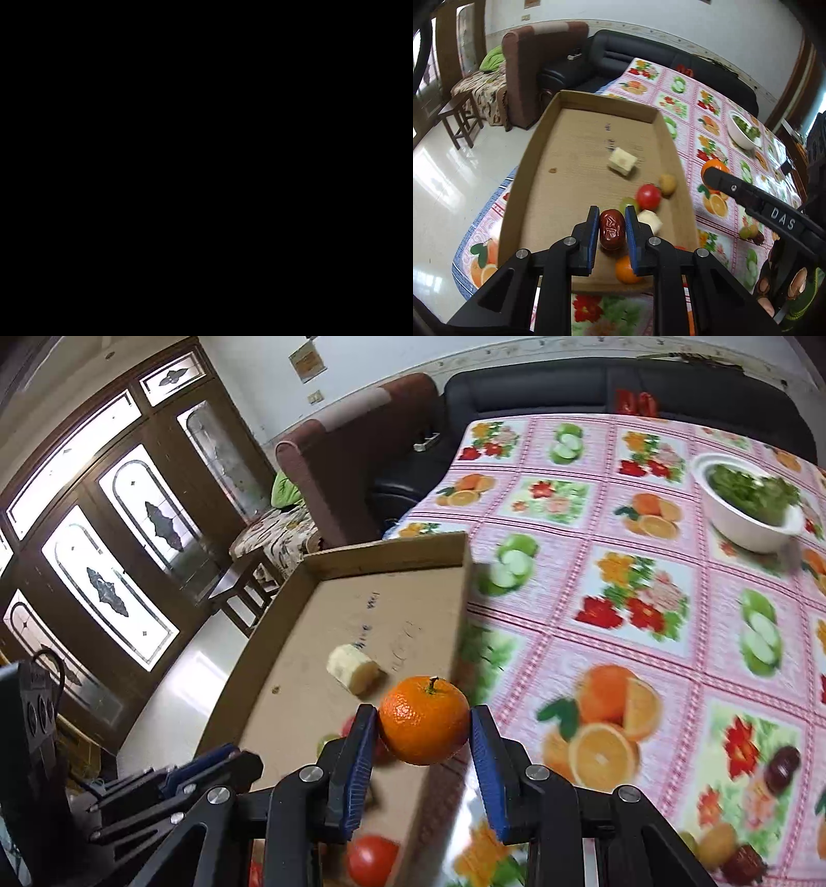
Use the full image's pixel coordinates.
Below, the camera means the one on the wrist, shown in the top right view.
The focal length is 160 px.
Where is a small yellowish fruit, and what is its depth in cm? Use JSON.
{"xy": [668, 183], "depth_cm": 20.9}
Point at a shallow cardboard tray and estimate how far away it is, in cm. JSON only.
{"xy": [537, 165], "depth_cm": 20.6}
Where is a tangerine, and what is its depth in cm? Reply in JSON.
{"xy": [626, 270], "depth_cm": 12.7}
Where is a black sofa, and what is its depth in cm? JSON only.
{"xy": [619, 51], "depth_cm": 119.3}
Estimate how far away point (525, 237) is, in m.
0.149
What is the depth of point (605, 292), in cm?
11.4
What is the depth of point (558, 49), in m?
1.045
